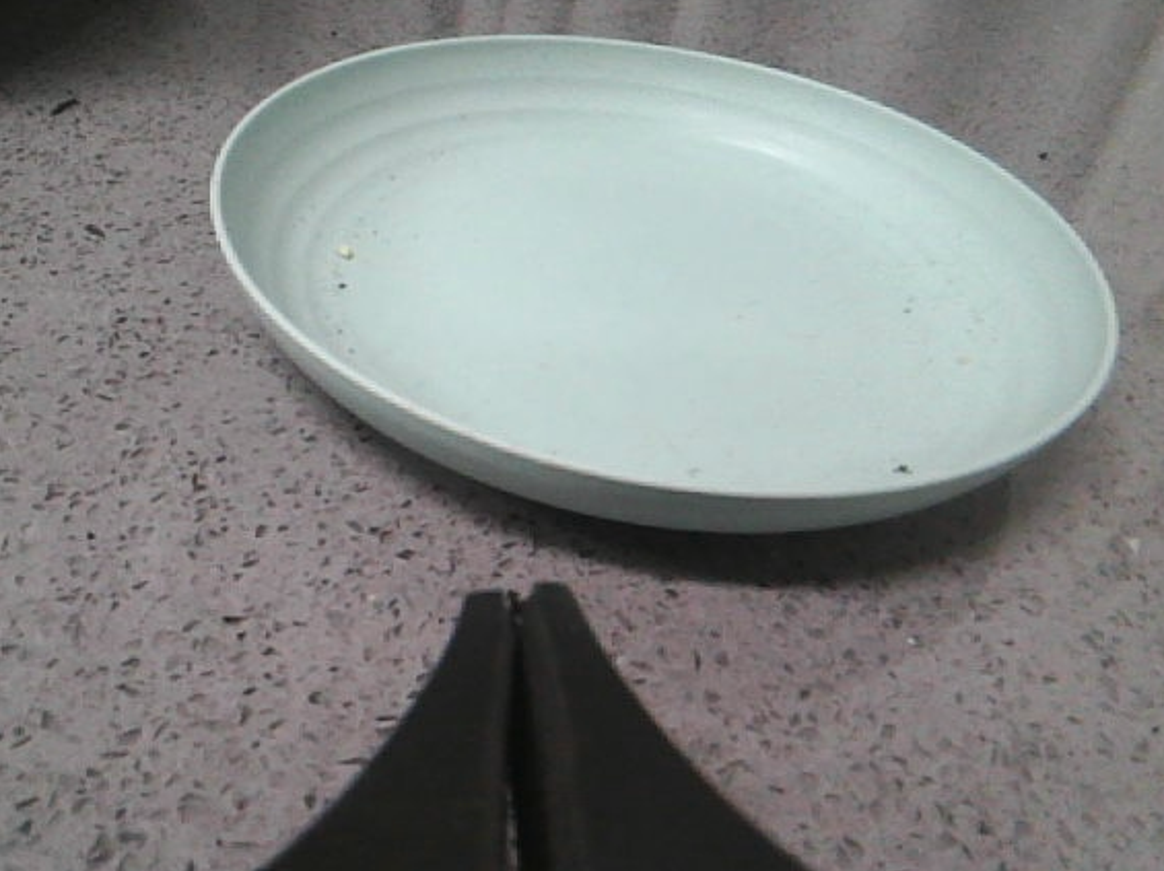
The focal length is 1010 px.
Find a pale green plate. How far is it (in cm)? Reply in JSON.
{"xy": [666, 270], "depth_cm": 25.9}
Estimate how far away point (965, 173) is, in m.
0.273
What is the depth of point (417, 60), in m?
0.291
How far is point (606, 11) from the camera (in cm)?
43.0
